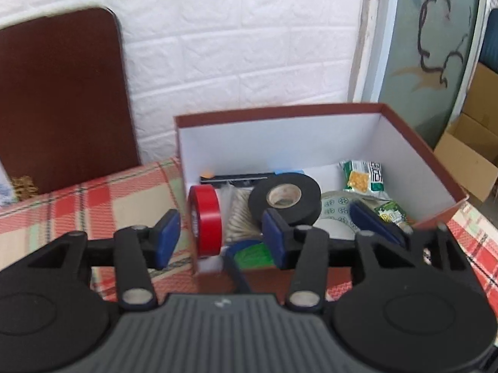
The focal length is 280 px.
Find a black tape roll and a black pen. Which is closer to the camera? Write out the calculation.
Black tape roll: pixel (285, 198), depth ≈ 28.6 cm
Black pen: pixel (239, 177), depth ≈ 36.2 cm
Depths: 28.6 < 36.2
Closer to the camera: black tape roll
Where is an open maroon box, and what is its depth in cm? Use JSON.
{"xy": [429, 154], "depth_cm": 27.1}
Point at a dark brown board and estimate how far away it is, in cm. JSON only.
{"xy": [45, 101], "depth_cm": 30.6}
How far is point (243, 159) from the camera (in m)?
0.358
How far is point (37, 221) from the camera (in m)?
0.309
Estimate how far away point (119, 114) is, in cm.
36.6
